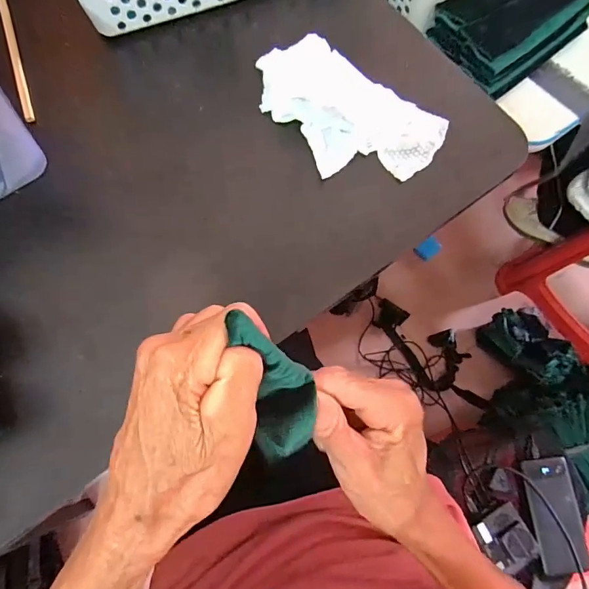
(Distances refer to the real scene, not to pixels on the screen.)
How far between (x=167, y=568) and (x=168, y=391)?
0.992 feet

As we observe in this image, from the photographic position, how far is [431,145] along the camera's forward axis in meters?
0.338

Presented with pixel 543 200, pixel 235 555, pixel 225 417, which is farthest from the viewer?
pixel 543 200

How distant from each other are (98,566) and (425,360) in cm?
94.7

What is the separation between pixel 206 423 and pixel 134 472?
0.037 meters

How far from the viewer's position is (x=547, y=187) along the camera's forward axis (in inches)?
35.96

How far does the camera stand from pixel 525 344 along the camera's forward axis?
96.8cm

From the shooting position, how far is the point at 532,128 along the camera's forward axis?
0.479 m

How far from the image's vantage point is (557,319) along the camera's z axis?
974mm

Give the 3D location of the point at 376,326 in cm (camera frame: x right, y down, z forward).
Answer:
(20.7, 8.1, 105.9)

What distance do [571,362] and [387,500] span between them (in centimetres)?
87.5

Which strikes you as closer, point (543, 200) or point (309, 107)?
point (309, 107)

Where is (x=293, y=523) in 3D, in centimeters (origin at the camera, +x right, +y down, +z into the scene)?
(-0.1, 21.2, 38.6)

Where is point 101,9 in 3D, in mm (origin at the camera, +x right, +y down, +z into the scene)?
(-157, -231, 339)

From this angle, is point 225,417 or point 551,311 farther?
point 551,311

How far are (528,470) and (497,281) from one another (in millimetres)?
616

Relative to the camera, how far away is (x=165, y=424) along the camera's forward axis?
0.174 metres

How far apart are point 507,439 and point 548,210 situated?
0.562 m

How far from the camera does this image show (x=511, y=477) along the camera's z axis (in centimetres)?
63.5

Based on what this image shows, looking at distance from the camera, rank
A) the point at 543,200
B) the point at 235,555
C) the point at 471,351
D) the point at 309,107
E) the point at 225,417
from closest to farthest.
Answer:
the point at 225,417 → the point at 309,107 → the point at 235,555 → the point at 543,200 → the point at 471,351

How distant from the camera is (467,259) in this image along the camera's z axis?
117.8 centimetres

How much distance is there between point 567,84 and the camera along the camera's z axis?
48.4cm

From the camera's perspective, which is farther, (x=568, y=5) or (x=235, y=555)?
(x=568, y=5)
